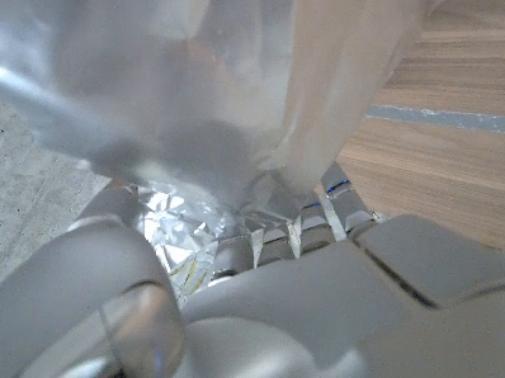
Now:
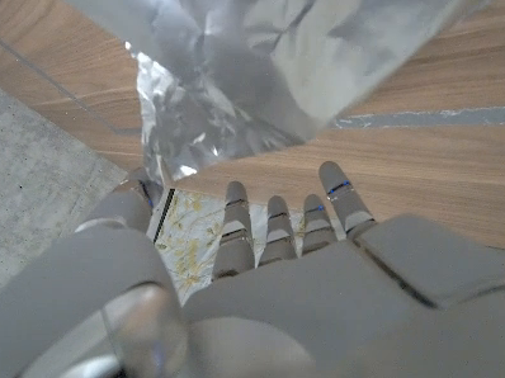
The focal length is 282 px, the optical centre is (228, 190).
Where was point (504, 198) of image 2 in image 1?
[467, 194]
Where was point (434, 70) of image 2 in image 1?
[419, 71]
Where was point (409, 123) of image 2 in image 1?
[391, 116]
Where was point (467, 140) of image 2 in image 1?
[441, 139]
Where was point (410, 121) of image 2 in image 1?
[392, 114]
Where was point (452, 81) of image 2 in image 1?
[434, 84]
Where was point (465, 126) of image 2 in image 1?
[440, 126]
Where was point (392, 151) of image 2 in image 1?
[373, 140]
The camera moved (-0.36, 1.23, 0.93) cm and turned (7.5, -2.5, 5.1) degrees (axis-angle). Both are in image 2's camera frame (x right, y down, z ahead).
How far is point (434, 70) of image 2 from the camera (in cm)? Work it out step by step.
Same point in image 1: (419, 71)
Lens distortion: small, but non-square pixels can throw off triangulation
Estimated depth ~ 18.9 cm
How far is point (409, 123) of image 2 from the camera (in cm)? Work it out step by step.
Same point in image 1: (391, 116)
Lens distortion: small, but non-square pixels can throw off triangulation
Estimated depth ~ 23.9 cm
